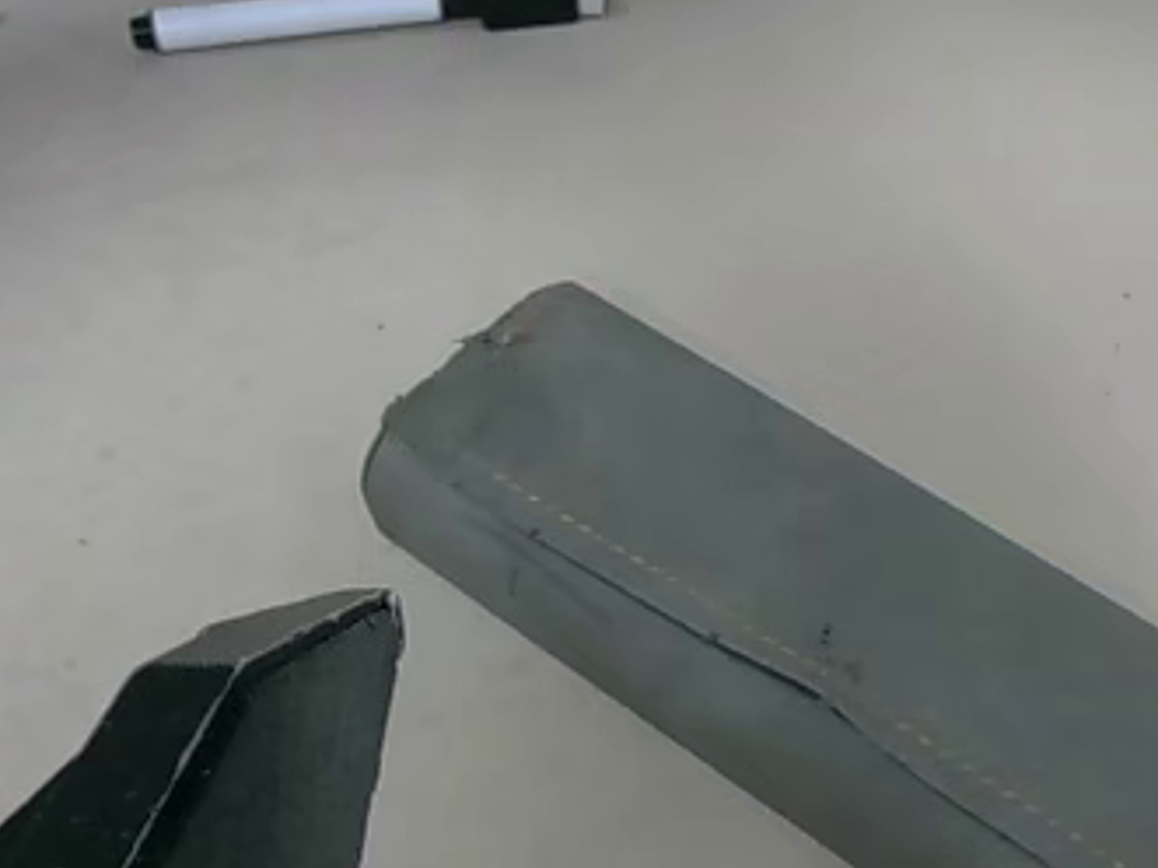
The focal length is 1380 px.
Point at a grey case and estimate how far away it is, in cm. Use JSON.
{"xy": [851, 663], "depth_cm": 21.7}
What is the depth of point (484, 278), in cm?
27.6
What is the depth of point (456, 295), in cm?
27.3
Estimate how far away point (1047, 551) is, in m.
0.25
